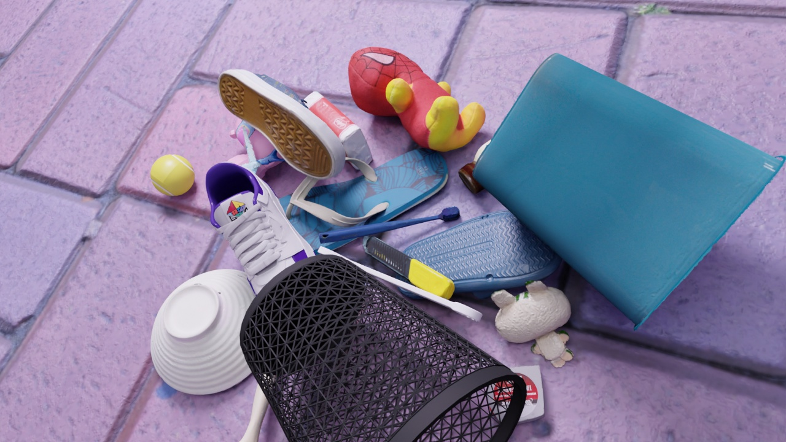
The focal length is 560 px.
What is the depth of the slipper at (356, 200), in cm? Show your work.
Edge pixels: (297, 231), (443, 159)
True size parallel to the image plane ≈ 22.7 cm
Apparent size = sqrt((443 - 297)^2 + (231 - 159)^2) = 163 px
Depth = focal length * true size / apparent size = 560 * 22.7 / 163 = 78.0 cm
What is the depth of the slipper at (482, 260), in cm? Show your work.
Edge pixels: (403, 250), (561, 261)
True size parallel to the image plane ≈ 19.3 cm
Apparent size = sqrt((561 - 403)^2 + (261 - 250)^2) = 158 px
Depth = focal length * true size / apparent size = 560 * 19.3 / 158 = 68.4 cm
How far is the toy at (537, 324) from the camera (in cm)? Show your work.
Edge pixels: (554, 287), (554, 366)
True size parallel to the image plane ≈ 8.9 cm
Apparent size = 366 - 287 = 79 px
Depth = focal length * true size / apparent size = 560 * 8.9 / 79 = 63.1 cm
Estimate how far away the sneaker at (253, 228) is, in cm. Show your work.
Edge pixels: (213, 165), (284, 269)
True size parallel to the image plane ≈ 16.0 cm
Apparent size = sqrt((284 - 213)^2 + (269 - 165)^2) = 126 px
Depth = focal length * true size / apparent size = 560 * 16.0 / 126 = 71.1 cm
